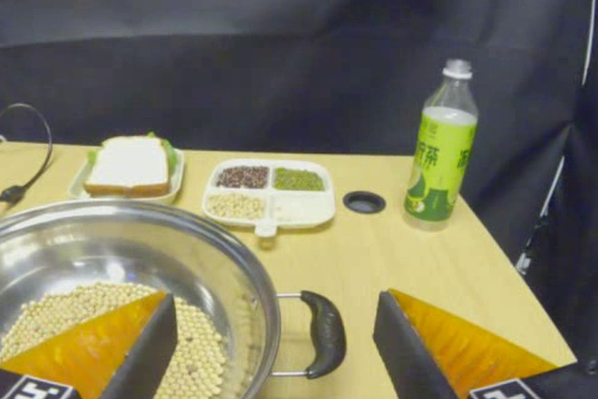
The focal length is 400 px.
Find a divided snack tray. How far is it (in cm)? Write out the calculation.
Location: (274, 207)
Edge pixels: (202, 197), (334, 197)
Apparent span = 334 - 202 = 132 px
Physical span ≈ 16.8 cm
Distance from the camera = focal length × physical span / apparent span = 400 × 16.8 / 132 = 50.9 cm
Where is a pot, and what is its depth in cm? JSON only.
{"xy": [58, 247], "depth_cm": 31.3}
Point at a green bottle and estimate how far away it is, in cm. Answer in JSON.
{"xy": [450, 117], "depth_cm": 39.1}
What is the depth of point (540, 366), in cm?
7.4
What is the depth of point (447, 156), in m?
0.403
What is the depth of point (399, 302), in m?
0.124
